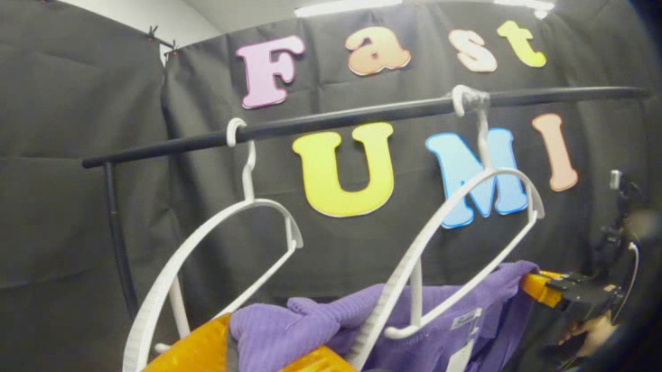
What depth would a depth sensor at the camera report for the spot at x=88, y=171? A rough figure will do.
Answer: Maybe 26 inches.
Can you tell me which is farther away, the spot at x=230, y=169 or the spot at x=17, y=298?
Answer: The spot at x=230, y=169, I'd say.
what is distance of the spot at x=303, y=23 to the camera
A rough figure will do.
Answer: Estimated at 39 inches.
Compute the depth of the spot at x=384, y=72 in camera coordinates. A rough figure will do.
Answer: 36 inches, roughly.
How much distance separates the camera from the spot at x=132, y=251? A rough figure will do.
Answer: Maybe 31 inches.
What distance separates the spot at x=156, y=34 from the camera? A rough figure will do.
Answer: 43 inches, roughly.
